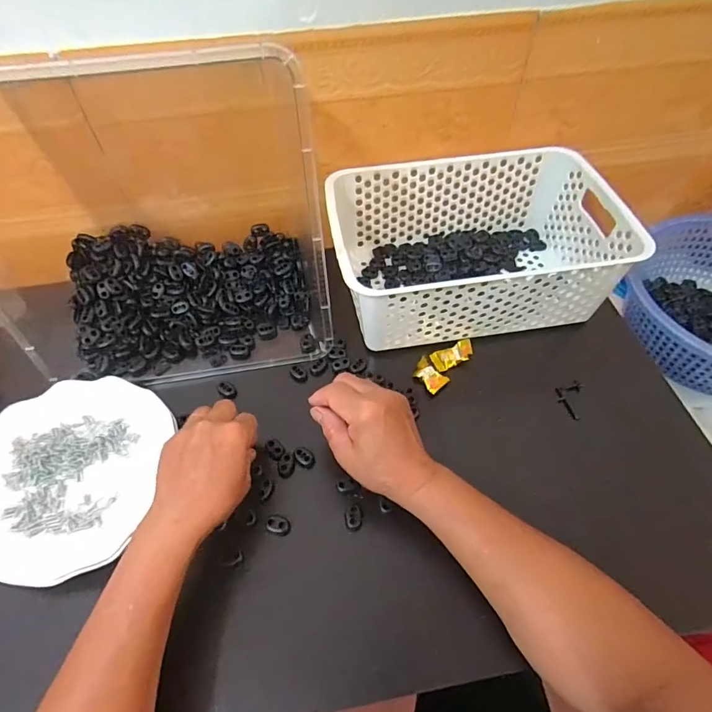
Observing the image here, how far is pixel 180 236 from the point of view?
557 millimetres

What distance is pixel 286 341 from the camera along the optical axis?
0.52 metres

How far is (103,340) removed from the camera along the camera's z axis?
1.601 feet

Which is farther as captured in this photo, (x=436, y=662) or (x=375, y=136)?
(x=375, y=136)

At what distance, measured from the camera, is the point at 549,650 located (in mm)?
301

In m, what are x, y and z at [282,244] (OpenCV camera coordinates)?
(-0.090, -0.136, 0.546)

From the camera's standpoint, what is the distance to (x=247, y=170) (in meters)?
0.53

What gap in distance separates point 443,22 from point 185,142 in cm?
29.3

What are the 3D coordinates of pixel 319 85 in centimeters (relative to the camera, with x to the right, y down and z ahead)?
(-3.7, -27.4, 45.4)

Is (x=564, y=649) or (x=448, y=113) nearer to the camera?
(x=564, y=649)

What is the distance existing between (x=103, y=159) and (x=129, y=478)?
33.3 cm

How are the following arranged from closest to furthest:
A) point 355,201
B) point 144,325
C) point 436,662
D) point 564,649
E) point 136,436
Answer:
point 564,649 < point 436,662 < point 136,436 < point 144,325 < point 355,201

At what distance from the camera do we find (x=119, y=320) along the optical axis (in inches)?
19.53

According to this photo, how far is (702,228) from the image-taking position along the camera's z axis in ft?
2.16

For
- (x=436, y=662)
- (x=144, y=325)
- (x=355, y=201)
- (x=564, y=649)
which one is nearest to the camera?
(x=564, y=649)

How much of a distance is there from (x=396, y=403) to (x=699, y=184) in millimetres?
693

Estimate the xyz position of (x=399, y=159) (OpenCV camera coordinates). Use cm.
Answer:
(5.3, -23.6, 53.8)

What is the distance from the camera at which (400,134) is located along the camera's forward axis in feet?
1.69

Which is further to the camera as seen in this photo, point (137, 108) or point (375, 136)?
point (375, 136)

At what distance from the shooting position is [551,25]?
0.45 metres

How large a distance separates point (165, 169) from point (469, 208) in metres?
0.37

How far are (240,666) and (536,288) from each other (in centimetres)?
42.0

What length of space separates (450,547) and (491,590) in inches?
1.58
